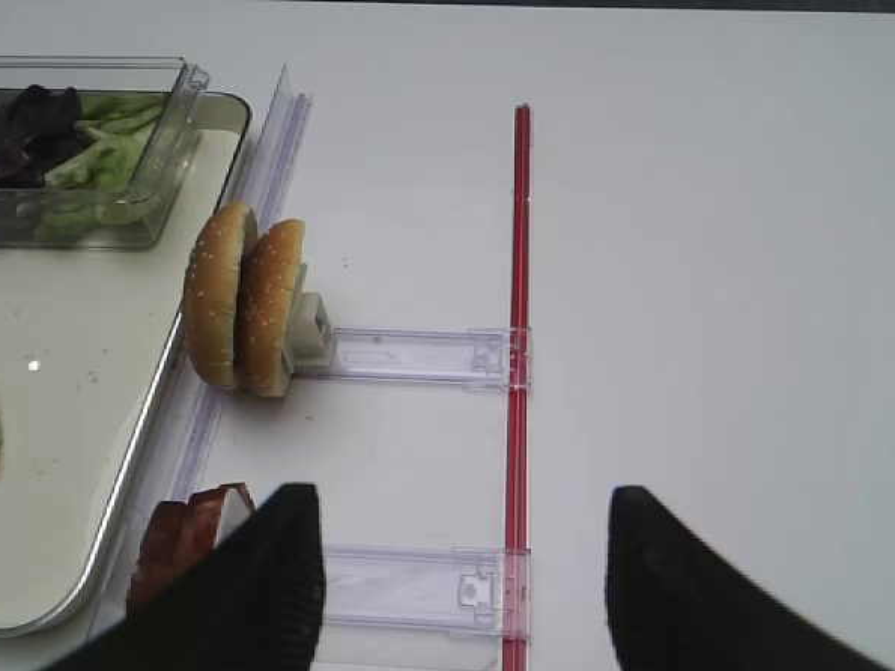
- Work out the vector from the gripper's fingertips to the sesame bun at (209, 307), giving x, y, z in m along the camera axes x right, y up, z backward.
= (-0.114, 0.047, -0.208)
